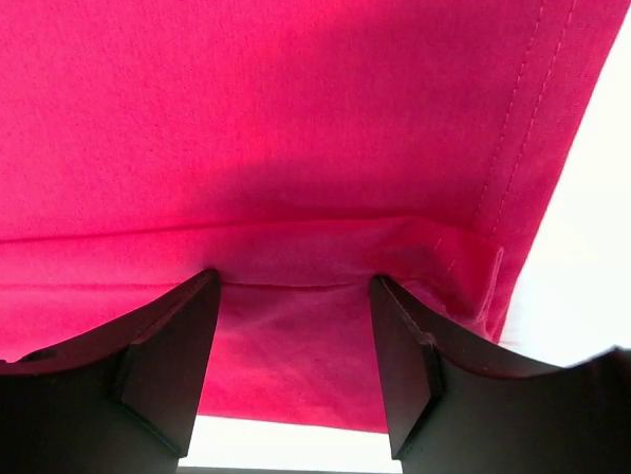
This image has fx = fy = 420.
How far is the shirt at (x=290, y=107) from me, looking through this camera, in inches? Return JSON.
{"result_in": 4.6}

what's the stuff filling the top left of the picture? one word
fabric

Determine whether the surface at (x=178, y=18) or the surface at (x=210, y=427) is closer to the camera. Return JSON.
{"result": "surface at (x=178, y=18)"}

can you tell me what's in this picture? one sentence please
a bright pinkish-red piece of fabric with a fold in it lies on a white surface, with two dark gripper fingers reaching in from the bottom.

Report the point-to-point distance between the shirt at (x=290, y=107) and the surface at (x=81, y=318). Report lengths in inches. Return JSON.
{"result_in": 5.1}

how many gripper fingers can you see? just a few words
two gripper fingers

